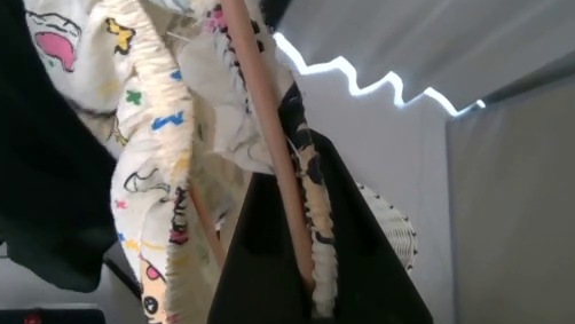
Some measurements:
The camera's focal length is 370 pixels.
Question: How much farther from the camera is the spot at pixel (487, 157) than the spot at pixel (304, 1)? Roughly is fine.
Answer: about 11 inches

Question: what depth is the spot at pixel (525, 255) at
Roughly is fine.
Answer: about 45 inches

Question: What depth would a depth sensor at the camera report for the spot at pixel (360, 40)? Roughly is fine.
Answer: about 46 inches

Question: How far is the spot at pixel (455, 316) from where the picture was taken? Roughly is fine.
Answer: about 51 inches

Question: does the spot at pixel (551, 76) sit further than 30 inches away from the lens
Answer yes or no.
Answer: yes

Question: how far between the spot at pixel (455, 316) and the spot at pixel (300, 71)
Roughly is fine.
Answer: about 39 inches

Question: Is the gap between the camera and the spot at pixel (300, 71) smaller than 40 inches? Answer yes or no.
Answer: no

